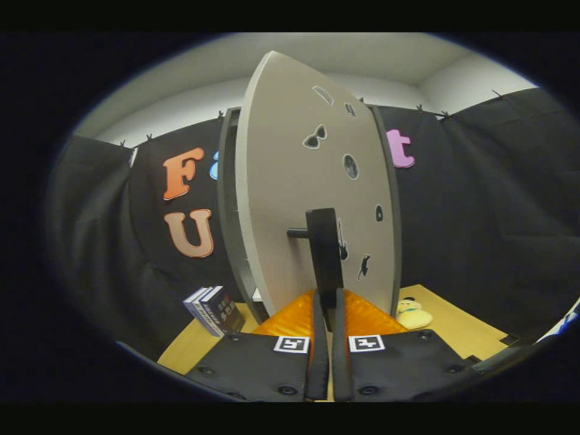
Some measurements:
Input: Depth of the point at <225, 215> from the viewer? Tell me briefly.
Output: 38.5 centimeters, roughly.
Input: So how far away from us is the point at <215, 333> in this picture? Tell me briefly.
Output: 60.2 centimeters from the camera.
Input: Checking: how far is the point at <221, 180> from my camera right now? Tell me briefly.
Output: The point at <221, 180> sits about 38.4 centimeters away.
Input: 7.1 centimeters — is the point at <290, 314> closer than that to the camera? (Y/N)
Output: N
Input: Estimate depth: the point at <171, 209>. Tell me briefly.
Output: Maybe 90.0 centimeters.
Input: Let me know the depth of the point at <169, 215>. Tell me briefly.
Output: Estimated at 89.9 centimeters.
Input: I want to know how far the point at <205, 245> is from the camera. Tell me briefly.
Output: Roughly 88.4 centimeters from the viewpoint.
